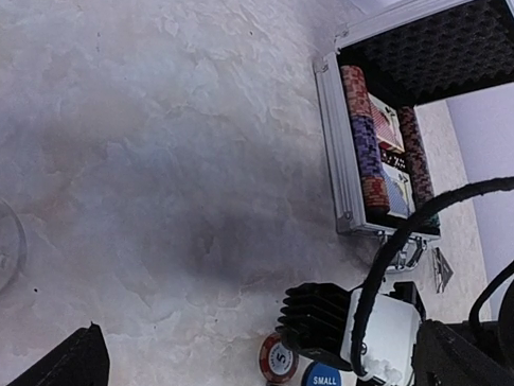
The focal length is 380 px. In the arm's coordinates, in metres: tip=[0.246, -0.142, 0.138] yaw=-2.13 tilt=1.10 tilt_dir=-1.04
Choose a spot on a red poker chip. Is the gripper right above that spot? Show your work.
Red poker chip: pixel (278, 363)
Spot straight below the gripper: (99, 336)
Error right in the picture ≈ 0.138 m
Error up in the picture ≈ -0.017 m
Picture right, in the arm's axes = (cos(yaw), sin(yaw)) = (cos(-2.13), sin(-2.13)) = (-0.531, -0.848)
Picture up, in the arm's axes = (-sin(yaw), cos(yaw)) = (0.848, -0.531)
Move = error right × picture right + error up × picture up = 0.138 × (-0.531, -0.848) + (-0.017) × (0.848, -0.531) = (-0.088, -0.108) m
New position = tip + move = (0.246, -0.142) + (-0.088, -0.108) = (0.158, -0.250) m
Length of the move = √((-0.088)² + (-0.108)²) = 0.139 m
Lined up (within 0.02 m)? 0.139 ≥ 0.02, so no
